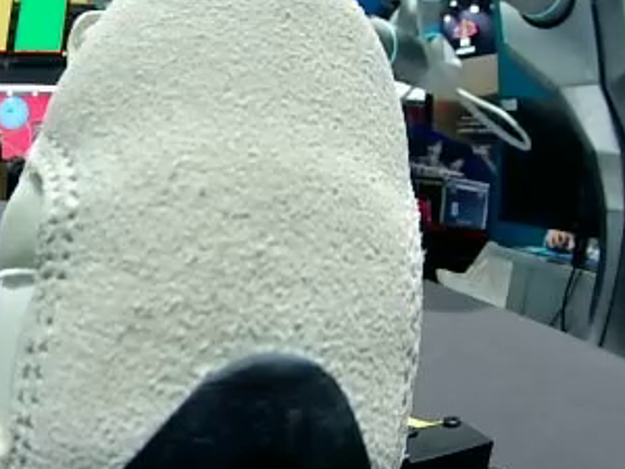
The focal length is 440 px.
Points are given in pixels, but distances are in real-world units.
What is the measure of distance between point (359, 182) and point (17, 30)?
5511 mm

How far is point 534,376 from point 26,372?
10.79 inches

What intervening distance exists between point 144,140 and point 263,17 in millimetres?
27

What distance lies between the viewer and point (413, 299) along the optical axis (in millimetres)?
62

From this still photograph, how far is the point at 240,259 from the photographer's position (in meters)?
0.051

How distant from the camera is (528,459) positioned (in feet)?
0.493

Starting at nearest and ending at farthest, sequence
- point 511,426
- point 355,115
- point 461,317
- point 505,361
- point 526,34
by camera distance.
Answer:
point 355,115 < point 511,426 < point 505,361 < point 461,317 < point 526,34

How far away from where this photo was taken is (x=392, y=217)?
62 millimetres

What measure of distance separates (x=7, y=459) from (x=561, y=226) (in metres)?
1.380

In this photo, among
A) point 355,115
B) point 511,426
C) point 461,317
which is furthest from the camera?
point 461,317

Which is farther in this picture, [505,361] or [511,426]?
[505,361]

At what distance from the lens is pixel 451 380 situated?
226 millimetres

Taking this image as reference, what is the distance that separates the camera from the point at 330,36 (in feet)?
0.214

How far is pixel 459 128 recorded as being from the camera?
4.438 meters

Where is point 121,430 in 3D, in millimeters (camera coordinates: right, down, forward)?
(-20, 22, 42)

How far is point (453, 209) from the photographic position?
447.3 centimetres

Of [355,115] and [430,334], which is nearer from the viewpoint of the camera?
[355,115]

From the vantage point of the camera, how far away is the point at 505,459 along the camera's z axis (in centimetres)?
15.1

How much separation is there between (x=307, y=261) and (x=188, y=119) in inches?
0.92

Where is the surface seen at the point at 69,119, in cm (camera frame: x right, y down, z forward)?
(-3.2, -1.6, 5.2)

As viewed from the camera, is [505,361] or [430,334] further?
[430,334]

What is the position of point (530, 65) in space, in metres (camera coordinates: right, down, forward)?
(0.364, -0.257, 0.606)

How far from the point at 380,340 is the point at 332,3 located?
0.054m
